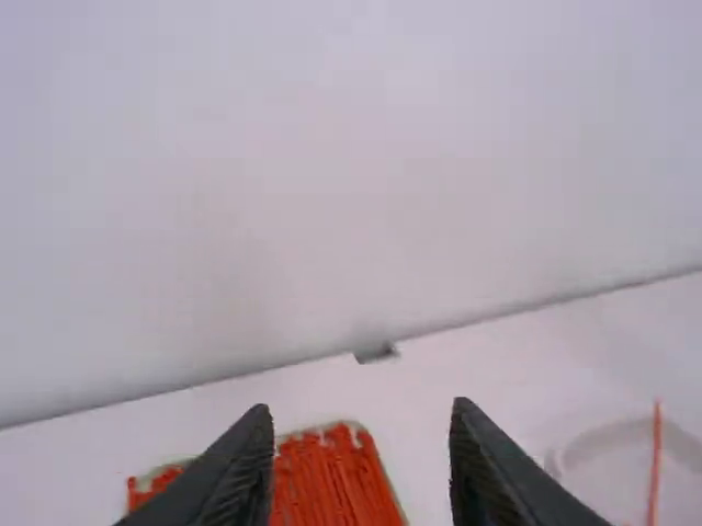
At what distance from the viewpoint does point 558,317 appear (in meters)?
0.742

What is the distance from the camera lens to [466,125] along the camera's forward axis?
21.71 inches

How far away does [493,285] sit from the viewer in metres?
0.719

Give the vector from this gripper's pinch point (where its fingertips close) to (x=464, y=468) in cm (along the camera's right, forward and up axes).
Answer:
(1.9, -1.3, -0.4)

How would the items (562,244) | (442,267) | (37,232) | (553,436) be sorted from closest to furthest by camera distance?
1. (37,232)
2. (553,436)
3. (442,267)
4. (562,244)

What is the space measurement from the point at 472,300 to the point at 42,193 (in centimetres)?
59.8

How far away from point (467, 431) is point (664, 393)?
0.677 metres

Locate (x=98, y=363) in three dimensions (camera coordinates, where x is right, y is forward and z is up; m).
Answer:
(-0.330, 0.535, -0.121)

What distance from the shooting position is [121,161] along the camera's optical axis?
435 millimetres

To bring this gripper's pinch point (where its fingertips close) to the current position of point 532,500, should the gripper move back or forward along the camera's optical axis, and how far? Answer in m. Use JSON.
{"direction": "back", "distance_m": 0.039}

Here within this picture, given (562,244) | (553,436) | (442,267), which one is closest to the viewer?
(553,436)

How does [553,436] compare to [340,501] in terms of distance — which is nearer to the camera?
[340,501]

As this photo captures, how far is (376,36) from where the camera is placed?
46.1 centimetres

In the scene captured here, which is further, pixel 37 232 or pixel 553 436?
pixel 553 436

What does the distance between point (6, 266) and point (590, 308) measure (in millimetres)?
850

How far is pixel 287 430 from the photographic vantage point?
1.722 feet

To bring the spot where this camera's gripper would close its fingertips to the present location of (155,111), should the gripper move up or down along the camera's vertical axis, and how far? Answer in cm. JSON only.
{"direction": "up", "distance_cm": 19.0}

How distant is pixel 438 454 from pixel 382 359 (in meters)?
0.167

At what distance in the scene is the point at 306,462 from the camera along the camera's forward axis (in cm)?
47.6

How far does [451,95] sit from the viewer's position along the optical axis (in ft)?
1.721

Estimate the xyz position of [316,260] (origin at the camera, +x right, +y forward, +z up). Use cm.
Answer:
(-5.9, 57.4, 0.9)

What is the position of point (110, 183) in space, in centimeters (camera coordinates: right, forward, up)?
(-26.0, 44.1, 8.7)

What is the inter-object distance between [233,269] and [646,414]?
0.543 m

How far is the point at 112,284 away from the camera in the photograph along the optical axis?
1.618 feet

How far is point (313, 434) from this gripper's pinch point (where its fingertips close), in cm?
44.8

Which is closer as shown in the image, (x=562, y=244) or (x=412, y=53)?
(x=412, y=53)

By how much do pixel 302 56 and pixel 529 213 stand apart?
415 mm
